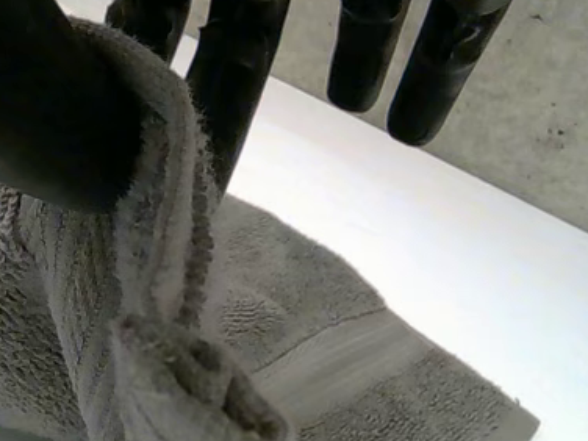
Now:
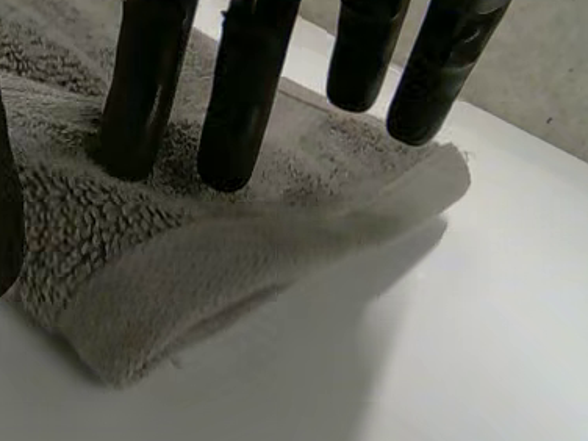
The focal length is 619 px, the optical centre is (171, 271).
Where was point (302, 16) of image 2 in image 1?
[459, 166]
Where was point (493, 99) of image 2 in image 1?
out of view
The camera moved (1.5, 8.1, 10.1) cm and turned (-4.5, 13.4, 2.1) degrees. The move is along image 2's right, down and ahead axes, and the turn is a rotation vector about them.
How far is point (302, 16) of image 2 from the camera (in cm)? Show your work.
In image 1: (459, 166)
Lens distortion: small
With the camera's turn undone = (459, 166) rotated by (4.5, -13.4, -2.1) degrees = (296, 117)
Shift in y = 117 − 16 = 101 px
Pixels from centre = 117 − 271 = -154 px
Depth = (focal length × move down − pixels from centre × move ahead) ÷ shift = (619 × 8.1 − (-154) × 10.1) ÷ 101 = (5013.9 − (-1555.4)) ÷ 101 = 6569.3 ÷ 101 = 65.0 cm
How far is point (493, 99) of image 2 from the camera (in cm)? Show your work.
In image 1: out of view, so can't triangulate
Estimated depth ≈ 58.6 cm
